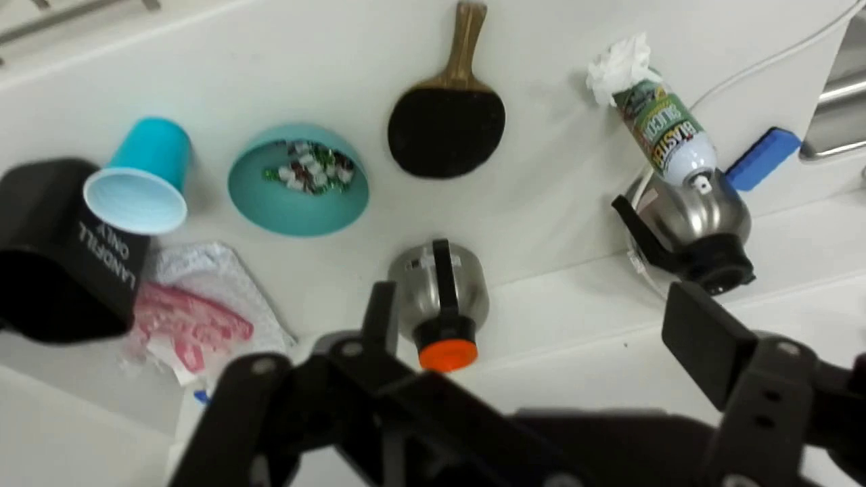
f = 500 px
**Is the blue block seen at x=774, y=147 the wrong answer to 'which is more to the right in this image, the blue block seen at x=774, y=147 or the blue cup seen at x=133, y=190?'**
no

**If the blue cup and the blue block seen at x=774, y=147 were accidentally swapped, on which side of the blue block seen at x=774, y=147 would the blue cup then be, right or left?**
right

